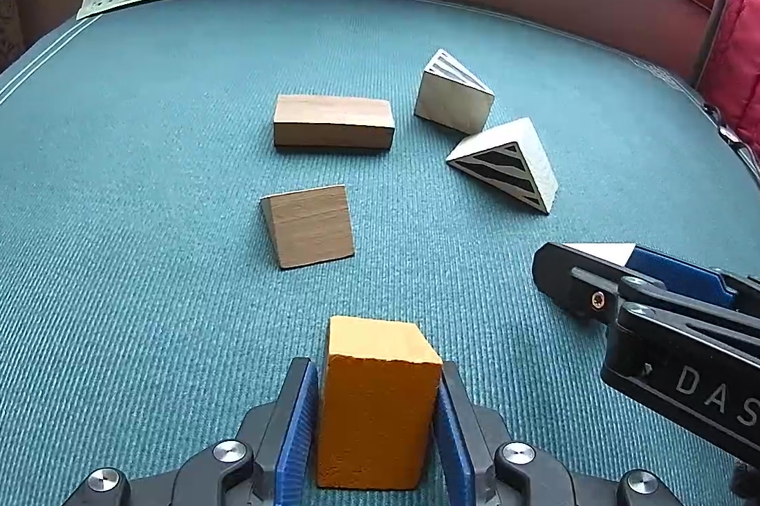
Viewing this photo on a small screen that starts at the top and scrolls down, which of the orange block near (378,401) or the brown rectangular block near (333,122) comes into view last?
the orange block
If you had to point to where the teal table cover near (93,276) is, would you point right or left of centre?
left
